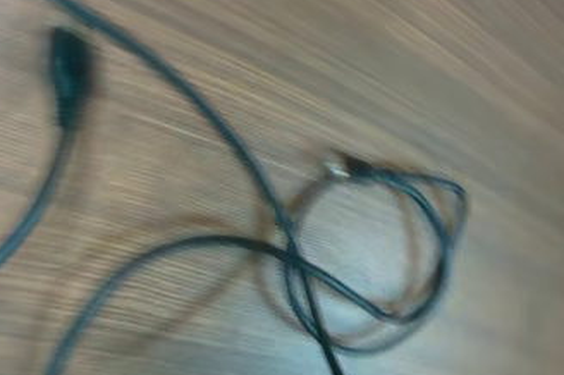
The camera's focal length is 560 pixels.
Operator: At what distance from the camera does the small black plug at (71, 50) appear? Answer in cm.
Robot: 25.0
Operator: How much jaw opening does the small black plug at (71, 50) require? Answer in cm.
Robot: 1.9
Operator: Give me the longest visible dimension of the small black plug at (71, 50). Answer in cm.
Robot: 4.3
